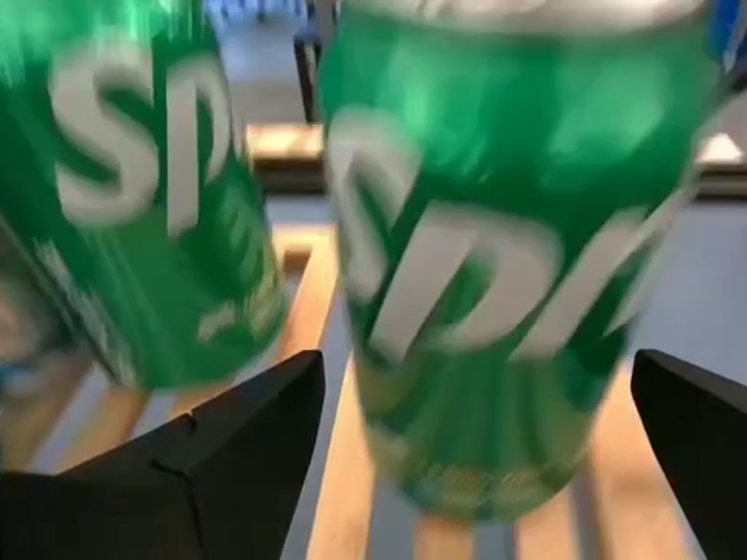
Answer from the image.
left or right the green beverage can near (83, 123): left
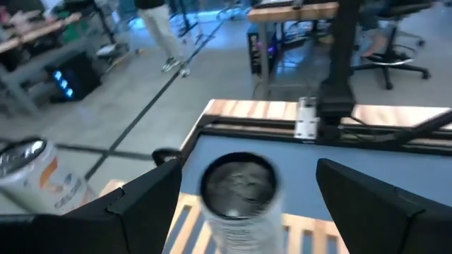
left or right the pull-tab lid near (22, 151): left
